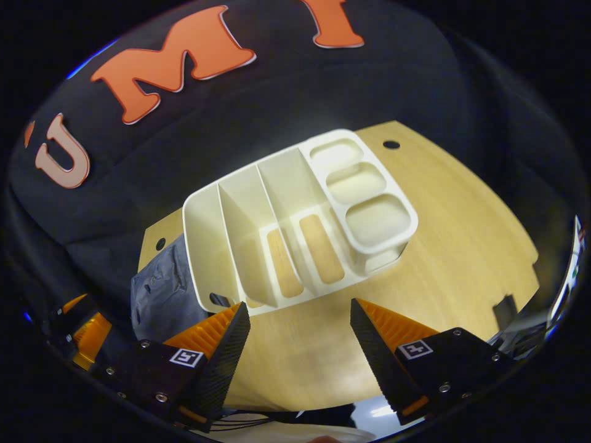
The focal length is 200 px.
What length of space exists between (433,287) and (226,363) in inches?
13.64

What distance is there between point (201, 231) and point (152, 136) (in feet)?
1.105

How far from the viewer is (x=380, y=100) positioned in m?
0.497

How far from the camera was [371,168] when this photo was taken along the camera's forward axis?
273 millimetres

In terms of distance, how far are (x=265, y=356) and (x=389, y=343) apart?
1.059 ft

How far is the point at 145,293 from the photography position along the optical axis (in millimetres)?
421

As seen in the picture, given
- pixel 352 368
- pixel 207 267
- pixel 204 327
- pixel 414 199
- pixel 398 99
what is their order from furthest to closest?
pixel 398 99 → pixel 414 199 → pixel 207 267 → pixel 352 368 → pixel 204 327

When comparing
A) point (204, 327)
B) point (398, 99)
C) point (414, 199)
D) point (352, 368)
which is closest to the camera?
point (204, 327)

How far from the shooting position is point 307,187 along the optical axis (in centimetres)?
39.7

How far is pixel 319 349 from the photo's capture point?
0.272m

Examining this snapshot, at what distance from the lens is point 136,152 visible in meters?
0.380

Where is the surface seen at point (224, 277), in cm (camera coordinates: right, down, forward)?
(-14.4, 12.9, 36.6)

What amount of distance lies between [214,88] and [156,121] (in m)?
0.173

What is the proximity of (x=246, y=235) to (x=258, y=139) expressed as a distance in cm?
34.3

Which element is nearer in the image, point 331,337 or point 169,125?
point 331,337

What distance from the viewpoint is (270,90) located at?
15.50 inches

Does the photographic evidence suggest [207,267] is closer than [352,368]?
No

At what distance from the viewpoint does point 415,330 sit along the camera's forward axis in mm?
79

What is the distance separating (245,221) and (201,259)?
12.7 centimetres

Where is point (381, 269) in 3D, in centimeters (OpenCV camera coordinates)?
(15.8, 9.8, 32.3)

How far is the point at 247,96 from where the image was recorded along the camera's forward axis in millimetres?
391

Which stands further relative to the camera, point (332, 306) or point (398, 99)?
point (398, 99)

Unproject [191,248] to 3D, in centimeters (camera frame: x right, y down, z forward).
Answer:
(-18.5, 5.3, 31.2)
